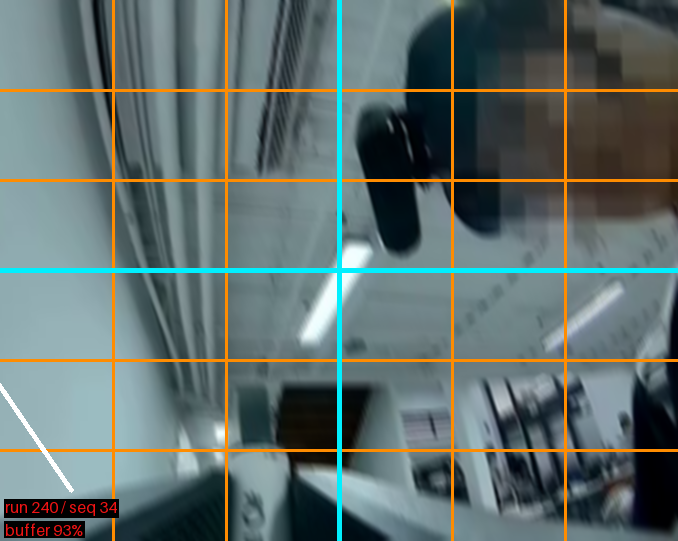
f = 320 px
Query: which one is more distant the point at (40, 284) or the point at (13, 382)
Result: The more distant is the point at (40, 284).
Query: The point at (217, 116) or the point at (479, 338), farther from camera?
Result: The point at (479, 338) is more distant.
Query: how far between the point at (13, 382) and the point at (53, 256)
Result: I get 0.48 m.
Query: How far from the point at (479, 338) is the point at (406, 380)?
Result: It comes to 1.07 m.
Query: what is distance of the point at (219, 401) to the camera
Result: About 3.66 m from the camera.
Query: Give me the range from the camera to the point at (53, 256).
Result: That's 0.85 m.
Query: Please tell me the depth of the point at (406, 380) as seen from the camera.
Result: 4.04 m or so.
